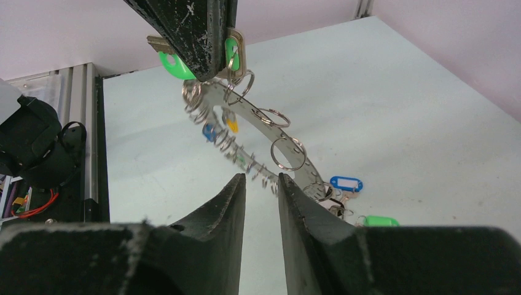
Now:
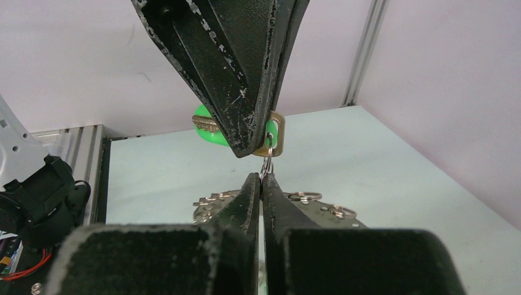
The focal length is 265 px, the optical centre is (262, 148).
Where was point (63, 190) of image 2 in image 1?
[48, 132]
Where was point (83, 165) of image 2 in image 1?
[78, 107]
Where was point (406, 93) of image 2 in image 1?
out of view
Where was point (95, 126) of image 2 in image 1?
[85, 65]
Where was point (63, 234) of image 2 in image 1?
[67, 174]
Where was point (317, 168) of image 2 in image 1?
[324, 91]
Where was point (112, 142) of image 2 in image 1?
[104, 81]
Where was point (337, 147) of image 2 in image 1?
[347, 66]
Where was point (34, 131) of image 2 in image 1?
[24, 76]
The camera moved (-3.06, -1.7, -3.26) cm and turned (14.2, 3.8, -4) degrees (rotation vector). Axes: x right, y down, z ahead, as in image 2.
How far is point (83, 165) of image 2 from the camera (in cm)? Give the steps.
In image 1: (78, 107)
Lens distortion: small
With the camera's turn undone = (78, 107) rotated by (-14.2, -3.8, 4) degrees = (55, 159)
Parallax in x = 55 − 83 = -28 px
Pixels from centre = 55 − 262 = -207 px
Depth = (focal length × move right − pixels from centre × move ahead) / parallax = (265 × (-3.06) − (-207) × (-3.26)) / (-28) = (-810.9 − 674.82) / (-28) = -1485.72 / (-28) = 53.1 cm
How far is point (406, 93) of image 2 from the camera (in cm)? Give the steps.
In image 1: out of view, so can't triangulate
Depth by eye ≈ 67.7 cm
